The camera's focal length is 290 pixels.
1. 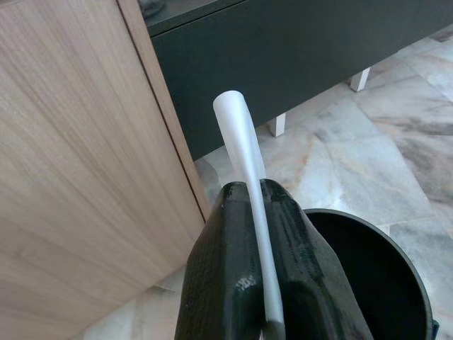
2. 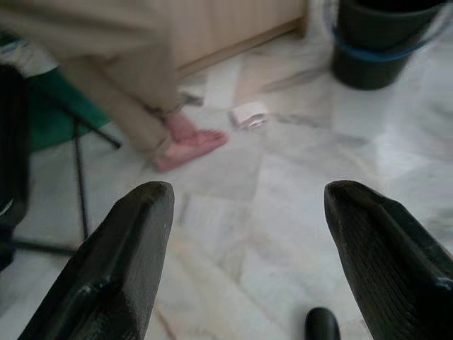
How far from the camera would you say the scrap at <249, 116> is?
35.9 inches.
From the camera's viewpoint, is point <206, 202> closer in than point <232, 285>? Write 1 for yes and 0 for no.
0
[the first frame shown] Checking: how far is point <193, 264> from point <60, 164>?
12.1 inches.
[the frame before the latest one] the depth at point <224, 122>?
4.1 inches.
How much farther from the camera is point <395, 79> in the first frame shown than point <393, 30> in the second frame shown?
13.0 inches.
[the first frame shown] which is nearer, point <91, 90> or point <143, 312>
Point <91, 90>.
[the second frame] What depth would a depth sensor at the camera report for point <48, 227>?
33.9 inches.
